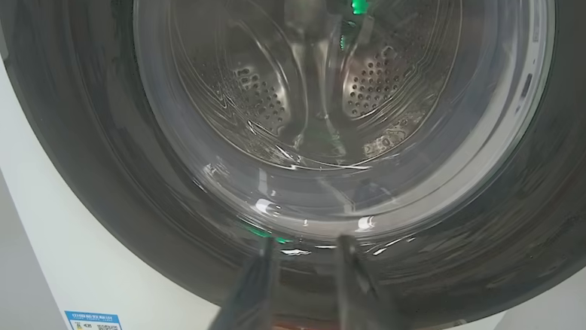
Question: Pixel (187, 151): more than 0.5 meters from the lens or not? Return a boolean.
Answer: False

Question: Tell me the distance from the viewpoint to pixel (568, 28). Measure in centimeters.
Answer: Roughly 27.3 centimeters

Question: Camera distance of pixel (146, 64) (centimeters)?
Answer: Roughly 32.3 centimeters

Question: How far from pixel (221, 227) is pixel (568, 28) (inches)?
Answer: Roughly 13.3 inches

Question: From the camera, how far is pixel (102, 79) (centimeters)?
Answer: Roughly 30.5 centimeters

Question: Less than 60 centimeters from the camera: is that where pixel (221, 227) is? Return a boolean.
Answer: True

